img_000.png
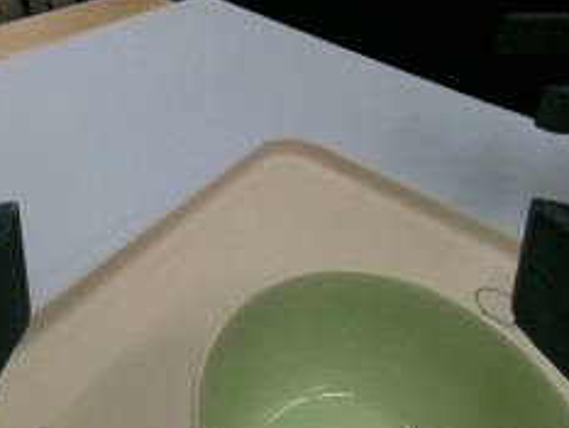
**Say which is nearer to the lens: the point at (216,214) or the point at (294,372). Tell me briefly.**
The nearer one is the point at (294,372).

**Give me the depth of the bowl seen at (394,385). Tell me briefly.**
22.3 cm, roughly.

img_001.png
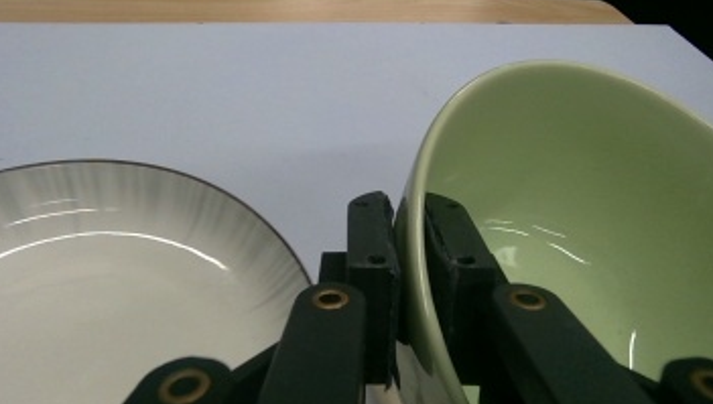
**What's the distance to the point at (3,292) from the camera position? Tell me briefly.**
Depth: 17.5 cm.

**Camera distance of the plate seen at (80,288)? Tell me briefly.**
Maybe 18.4 cm.

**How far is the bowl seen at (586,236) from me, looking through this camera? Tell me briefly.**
It's roughly 13.9 cm from the lens.

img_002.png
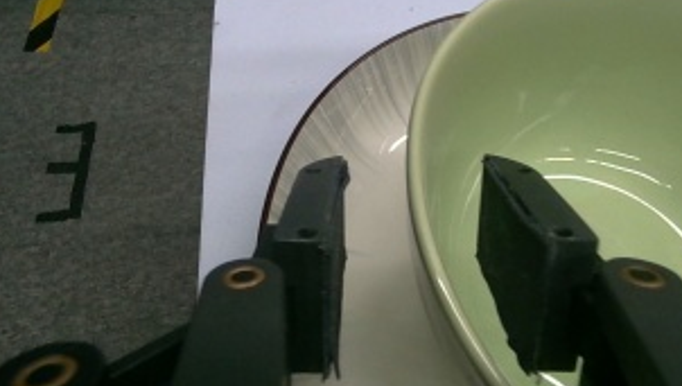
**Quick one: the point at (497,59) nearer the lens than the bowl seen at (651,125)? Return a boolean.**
true

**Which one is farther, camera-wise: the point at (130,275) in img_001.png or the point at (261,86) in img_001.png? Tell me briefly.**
I think the point at (261,86) in img_001.png.

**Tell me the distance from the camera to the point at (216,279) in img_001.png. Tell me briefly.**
I'd estimate 19.9 cm.

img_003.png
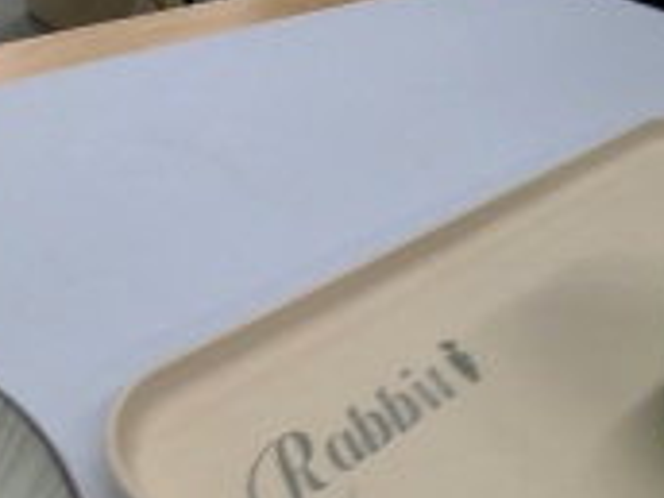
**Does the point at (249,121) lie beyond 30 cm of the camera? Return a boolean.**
true

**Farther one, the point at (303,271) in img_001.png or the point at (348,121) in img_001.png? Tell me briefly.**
It would be the point at (348,121) in img_001.png.

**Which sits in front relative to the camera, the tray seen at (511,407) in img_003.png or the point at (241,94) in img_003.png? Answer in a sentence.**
The tray seen at (511,407) in img_003.png is nearer the lens.

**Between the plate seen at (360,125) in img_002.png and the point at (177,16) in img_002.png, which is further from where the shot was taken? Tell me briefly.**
the point at (177,16) in img_002.png

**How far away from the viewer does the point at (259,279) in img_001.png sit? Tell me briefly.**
19.5 cm from the camera.

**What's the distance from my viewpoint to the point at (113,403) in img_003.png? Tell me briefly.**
24.7 cm from the camera.

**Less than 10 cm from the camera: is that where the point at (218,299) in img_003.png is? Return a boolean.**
false

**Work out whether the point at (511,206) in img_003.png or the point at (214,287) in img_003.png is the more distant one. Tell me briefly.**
The more distant is the point at (511,206) in img_003.png.

